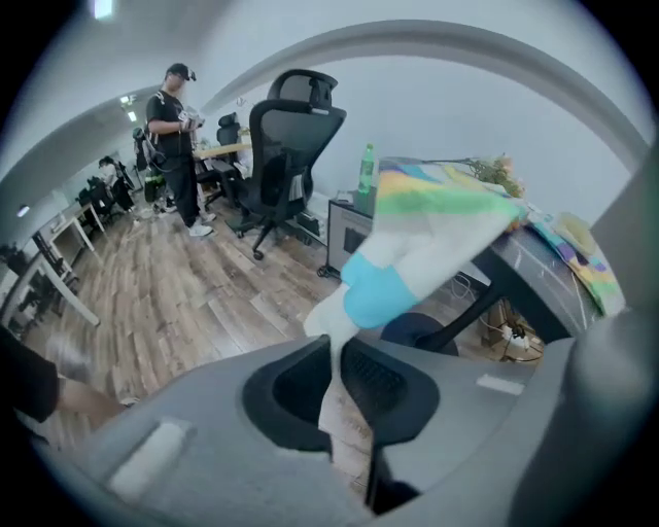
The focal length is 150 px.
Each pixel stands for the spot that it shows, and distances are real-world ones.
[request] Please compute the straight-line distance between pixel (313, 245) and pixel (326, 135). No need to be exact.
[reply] 75 centimetres
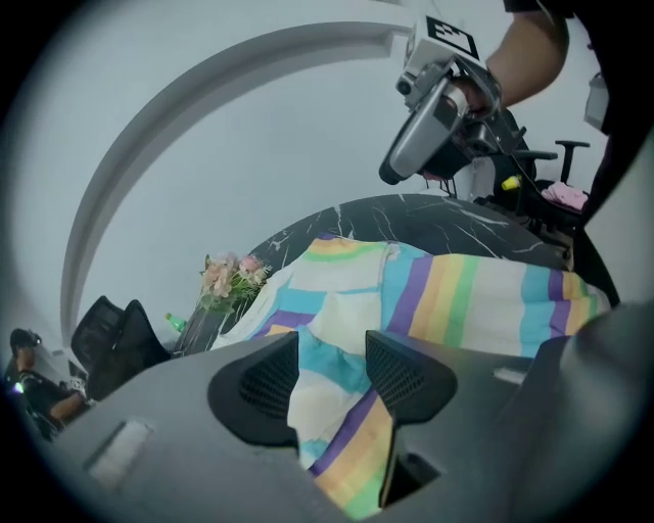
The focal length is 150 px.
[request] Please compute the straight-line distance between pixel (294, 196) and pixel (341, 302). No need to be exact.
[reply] 69 centimetres
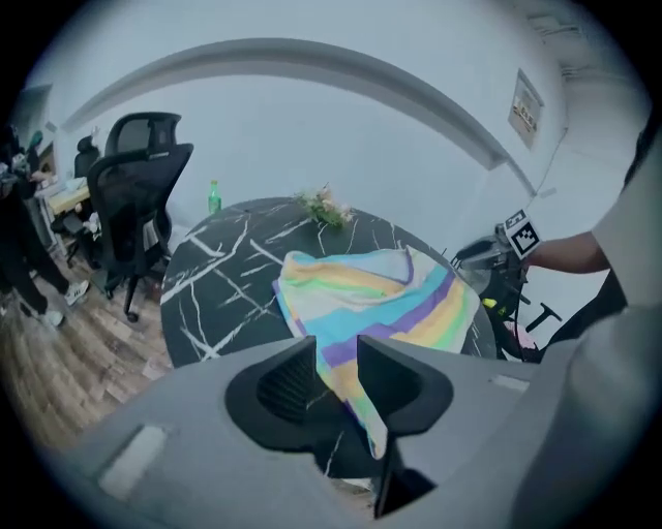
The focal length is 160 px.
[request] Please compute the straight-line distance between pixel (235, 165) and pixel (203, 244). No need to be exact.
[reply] 85 centimetres
